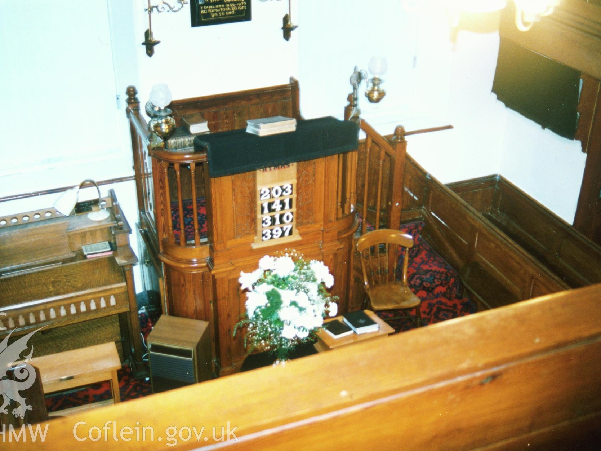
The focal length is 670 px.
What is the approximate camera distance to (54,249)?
5722mm

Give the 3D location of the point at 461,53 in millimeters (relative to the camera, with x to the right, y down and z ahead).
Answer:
(1852, -1979, 7764)

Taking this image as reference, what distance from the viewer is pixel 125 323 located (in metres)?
5.89

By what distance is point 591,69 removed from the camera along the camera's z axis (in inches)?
245

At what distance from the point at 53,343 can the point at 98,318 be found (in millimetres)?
433

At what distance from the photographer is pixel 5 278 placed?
5.26 m

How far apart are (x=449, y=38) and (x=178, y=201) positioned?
13.2ft

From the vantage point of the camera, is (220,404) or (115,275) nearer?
(220,404)

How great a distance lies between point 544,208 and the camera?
777 cm

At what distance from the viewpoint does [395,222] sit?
6386 mm

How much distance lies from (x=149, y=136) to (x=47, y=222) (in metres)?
1.24

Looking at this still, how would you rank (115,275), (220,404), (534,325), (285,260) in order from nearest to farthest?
1. (220,404)
2. (534,325)
3. (285,260)
4. (115,275)

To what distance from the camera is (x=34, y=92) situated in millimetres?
6149

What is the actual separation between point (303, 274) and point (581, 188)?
411cm

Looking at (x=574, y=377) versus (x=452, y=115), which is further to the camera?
(x=452, y=115)

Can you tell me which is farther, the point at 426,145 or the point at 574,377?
the point at 426,145

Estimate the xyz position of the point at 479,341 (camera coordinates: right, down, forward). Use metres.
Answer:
(0.21, 0.13, 0.78)

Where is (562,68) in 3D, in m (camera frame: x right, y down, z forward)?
(2.73, -1.64, 7.02)

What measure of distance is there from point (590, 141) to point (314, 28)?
10.2 ft

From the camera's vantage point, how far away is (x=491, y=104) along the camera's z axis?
812 cm

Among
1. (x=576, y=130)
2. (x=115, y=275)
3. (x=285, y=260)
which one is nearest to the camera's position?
(x=285, y=260)

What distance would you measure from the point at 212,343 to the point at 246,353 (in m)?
0.30

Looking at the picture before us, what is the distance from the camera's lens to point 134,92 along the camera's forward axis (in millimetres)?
6073
